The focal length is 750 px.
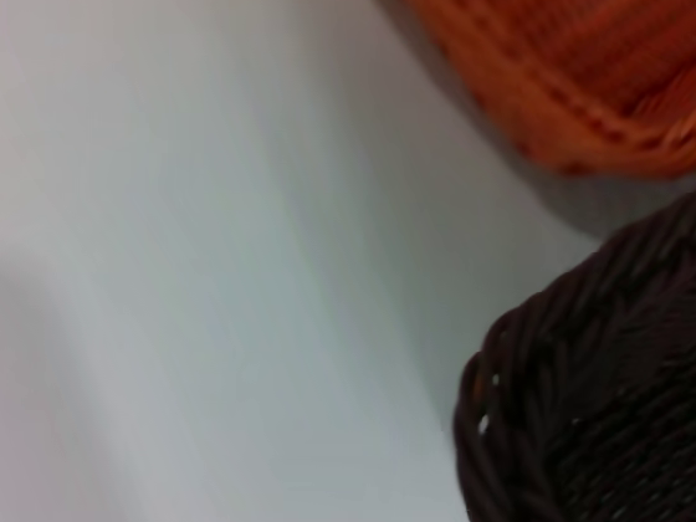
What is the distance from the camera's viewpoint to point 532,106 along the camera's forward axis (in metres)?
0.205

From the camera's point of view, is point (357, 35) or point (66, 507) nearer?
point (66, 507)

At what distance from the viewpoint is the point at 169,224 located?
0.913 feet

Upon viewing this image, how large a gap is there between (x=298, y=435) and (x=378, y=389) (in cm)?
3.2

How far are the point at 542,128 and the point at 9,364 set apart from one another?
7.59 inches

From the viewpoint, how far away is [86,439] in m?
0.261

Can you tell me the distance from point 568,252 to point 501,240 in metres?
0.027

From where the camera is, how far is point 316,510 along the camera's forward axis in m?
0.261

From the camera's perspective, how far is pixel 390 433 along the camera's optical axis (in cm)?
26.9

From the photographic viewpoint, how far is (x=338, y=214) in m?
0.284

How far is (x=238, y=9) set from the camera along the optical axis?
298 mm

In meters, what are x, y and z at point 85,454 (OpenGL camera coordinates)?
(-0.088, -0.065, -0.260)

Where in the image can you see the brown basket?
(636, 415)

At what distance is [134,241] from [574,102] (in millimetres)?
161

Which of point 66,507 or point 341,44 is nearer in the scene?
point 66,507

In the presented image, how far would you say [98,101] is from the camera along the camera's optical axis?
0.286 m

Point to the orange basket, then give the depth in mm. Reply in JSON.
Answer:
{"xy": [587, 55], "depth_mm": 290}

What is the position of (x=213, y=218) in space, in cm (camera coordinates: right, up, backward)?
(-5.0, 1.6, -28.0)
